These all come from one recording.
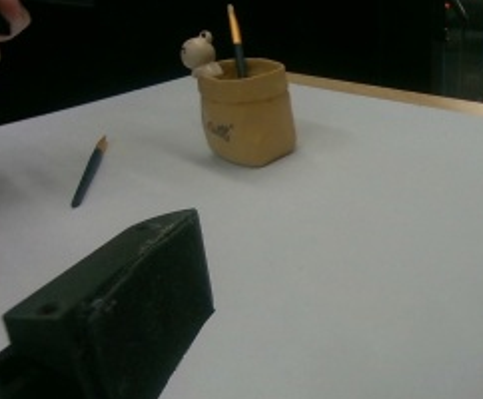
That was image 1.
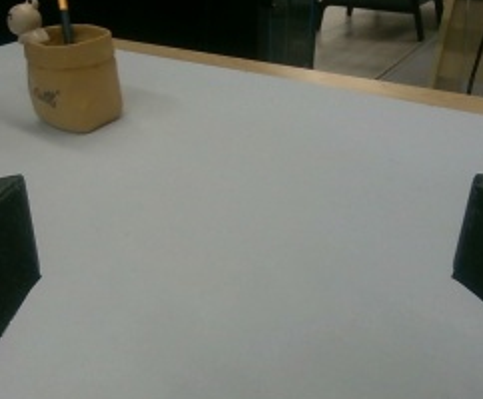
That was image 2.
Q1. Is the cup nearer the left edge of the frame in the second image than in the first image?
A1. Yes.

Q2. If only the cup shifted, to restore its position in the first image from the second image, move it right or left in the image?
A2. Right.

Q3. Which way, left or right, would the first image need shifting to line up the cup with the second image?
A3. Left.

